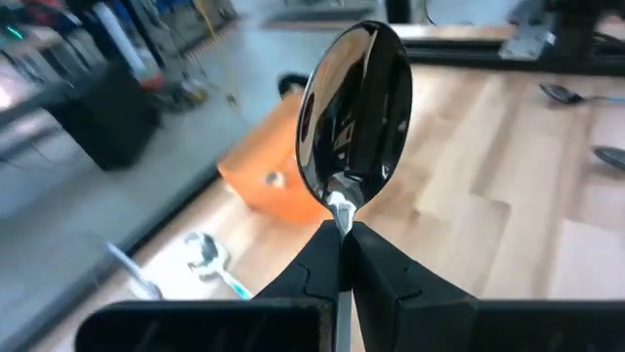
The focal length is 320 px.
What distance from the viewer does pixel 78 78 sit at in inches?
82.19

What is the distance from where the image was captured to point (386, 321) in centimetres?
6.5

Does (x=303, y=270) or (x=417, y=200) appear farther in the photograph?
(x=417, y=200)

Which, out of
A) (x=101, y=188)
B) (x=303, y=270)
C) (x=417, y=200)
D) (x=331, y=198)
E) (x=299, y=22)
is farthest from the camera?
(x=299, y=22)

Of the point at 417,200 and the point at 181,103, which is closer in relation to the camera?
the point at 417,200

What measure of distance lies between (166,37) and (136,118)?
56.18 inches

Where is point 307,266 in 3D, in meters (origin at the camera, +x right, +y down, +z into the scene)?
(-0.002, 0.020, 0.071)

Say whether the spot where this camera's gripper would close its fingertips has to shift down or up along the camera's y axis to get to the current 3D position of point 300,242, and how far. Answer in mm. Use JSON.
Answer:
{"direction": "down", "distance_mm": 51}

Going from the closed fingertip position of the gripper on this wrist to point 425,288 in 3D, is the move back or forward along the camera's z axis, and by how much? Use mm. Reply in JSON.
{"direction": "back", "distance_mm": 48}

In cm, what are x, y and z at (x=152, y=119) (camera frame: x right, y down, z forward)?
(-130.0, -47.2, 251.8)

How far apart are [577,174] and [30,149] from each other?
10.775ft

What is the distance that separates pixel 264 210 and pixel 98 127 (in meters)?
2.08

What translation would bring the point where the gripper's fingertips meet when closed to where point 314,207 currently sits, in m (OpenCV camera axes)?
(-0.011, 0.013, 0.248)

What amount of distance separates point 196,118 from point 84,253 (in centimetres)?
126.5

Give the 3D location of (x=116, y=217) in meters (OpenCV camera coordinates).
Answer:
(-1.172, 0.228, 1.854)

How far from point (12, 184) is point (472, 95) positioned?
325.9cm

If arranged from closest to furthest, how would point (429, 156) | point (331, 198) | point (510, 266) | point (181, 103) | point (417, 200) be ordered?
1. point (331, 198)
2. point (510, 266)
3. point (417, 200)
4. point (429, 156)
5. point (181, 103)

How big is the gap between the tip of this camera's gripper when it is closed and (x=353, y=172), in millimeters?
22

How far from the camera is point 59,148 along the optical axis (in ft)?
8.92

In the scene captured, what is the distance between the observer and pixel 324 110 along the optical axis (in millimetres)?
106

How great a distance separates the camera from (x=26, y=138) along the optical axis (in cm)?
242.3

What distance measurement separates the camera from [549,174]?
13.39 inches

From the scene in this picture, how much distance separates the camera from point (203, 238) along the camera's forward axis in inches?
14.03

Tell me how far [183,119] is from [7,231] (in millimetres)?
1341

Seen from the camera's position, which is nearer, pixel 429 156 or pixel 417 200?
pixel 417 200

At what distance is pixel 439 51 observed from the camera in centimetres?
57.7

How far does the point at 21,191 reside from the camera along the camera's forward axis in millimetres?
2335
